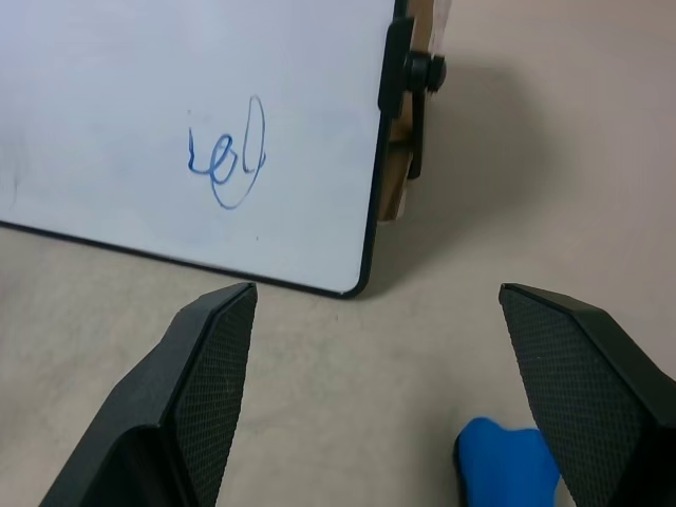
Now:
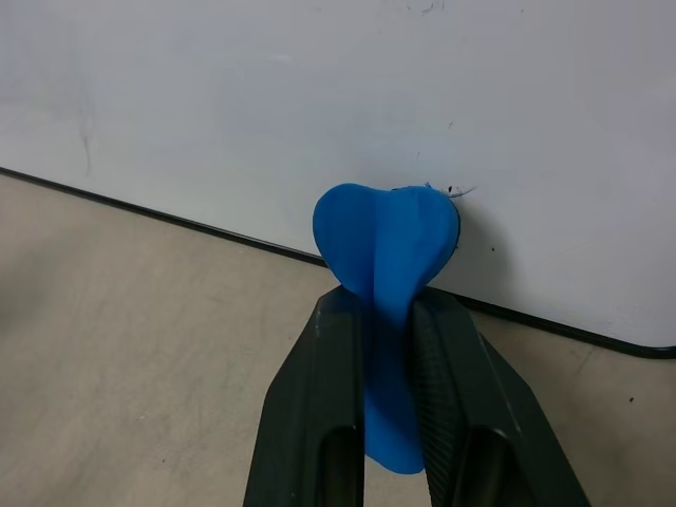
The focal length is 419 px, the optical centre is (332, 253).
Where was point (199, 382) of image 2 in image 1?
[79, 339]
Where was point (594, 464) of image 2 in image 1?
[314, 351]
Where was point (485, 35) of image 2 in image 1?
[235, 130]
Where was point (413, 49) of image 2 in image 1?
[207, 136]
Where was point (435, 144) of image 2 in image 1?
[224, 182]
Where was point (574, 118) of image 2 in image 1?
[279, 167]
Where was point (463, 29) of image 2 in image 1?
[226, 127]
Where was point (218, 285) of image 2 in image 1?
[100, 282]
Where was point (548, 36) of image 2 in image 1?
[259, 131]
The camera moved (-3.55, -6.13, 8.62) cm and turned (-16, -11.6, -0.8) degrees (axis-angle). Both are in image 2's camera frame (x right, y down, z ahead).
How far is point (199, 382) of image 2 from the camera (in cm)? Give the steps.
Same point in image 1: (79, 339)
Lens distortion: small
With the camera's turn undone = (79, 339) rotated by (16, 11.6, 0.8) degrees = (186, 215)
Disparity in y = 215 - 382 = -167 px
Pixels from centre = 215 - 253 = -38 px
Depth = (focal length * move down - pixels from centre * move ahead) / disparity = (419 * (-6.13) - (-38) * 8.62) / (-167) = (-2568.47 - (-327.56)) / (-167) = -2240.91 / (-167) = 13.4 cm
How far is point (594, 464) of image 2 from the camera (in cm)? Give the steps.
Same point in image 1: (314, 351)
Lens distortion: small
With the camera's turn undone = (314, 351) rotated by (16, 11.6, 0.8) degrees = (399, 233)
Disparity in y = 233 - 464 = -231 px
Pixels from centre = 233 - 253 = -20 px
Depth = (focal length * move down - pixels from centre * move ahead) / disparity = (419 * (-6.13) - (-20) * 8.62) / (-231) = (-2568.47 - (-172.4)) / (-231) = -2396.07 / (-231) = 10.4 cm
